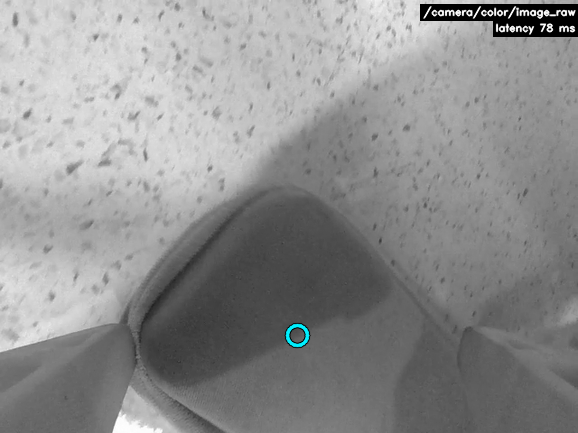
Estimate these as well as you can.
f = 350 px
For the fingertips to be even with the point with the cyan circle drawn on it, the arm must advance three centimetres.
